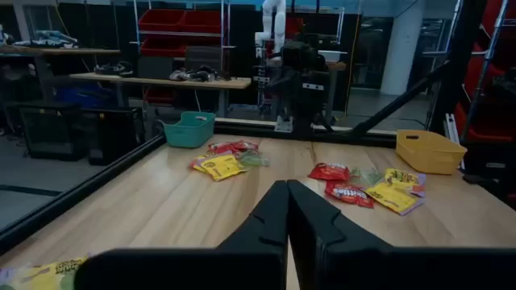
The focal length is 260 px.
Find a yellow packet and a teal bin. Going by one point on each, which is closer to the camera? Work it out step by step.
Yellow packet: pixel (389, 194), depth: about 46.5 cm
Teal bin: pixel (187, 134), depth: about 63.6 cm
Compare the depths: 46.5 < 63.6
Closer to the camera: yellow packet
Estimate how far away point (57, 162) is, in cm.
241.5
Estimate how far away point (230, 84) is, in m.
2.380
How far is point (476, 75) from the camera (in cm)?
144.3
